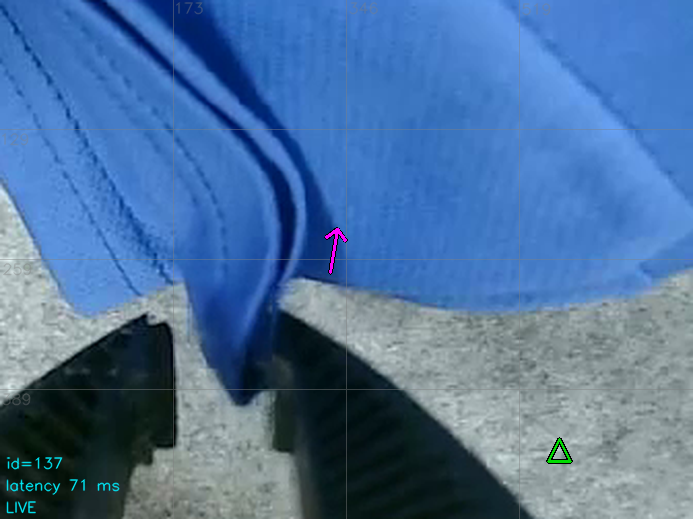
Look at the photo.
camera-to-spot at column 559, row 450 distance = 7.7 inches
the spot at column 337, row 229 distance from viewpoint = 5.0 inches
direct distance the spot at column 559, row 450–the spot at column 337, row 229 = 3.6 inches
